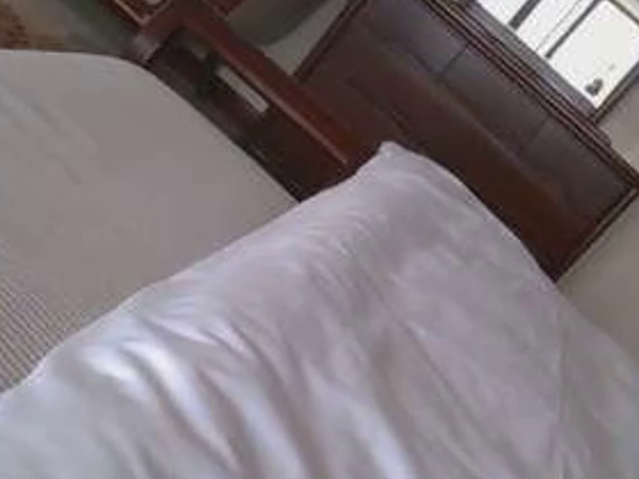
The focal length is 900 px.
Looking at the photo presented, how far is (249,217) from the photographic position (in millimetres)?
1349

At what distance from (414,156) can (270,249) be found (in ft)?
2.783

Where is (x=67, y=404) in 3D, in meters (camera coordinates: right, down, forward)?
(-0.114, 0.075, 0.404)

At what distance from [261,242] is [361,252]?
0.113 metres

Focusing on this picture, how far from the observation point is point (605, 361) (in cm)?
132.5

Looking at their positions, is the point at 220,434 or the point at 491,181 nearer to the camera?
the point at 220,434

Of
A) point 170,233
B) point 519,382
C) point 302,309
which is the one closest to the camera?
point 302,309

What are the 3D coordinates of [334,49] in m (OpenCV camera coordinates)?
(0.053, -0.634, 3.102)

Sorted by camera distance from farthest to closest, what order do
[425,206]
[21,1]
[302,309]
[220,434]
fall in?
[21,1]
[425,206]
[302,309]
[220,434]

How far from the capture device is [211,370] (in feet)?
1.634

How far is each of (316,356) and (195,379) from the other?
14.7cm

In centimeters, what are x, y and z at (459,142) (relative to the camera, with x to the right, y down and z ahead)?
(47.4, -32.0, 306.3)

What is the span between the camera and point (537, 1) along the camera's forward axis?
3357 mm

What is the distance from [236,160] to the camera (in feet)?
5.099

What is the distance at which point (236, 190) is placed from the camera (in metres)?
1.418

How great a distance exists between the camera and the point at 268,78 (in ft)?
5.435

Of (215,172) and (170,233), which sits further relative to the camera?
(215,172)

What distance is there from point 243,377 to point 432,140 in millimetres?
2636

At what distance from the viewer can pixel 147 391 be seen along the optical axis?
0.451 metres

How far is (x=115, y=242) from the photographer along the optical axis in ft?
3.185

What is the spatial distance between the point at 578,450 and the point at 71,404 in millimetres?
563

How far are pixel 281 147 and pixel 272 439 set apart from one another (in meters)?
2.735

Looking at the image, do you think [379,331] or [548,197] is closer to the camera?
[379,331]
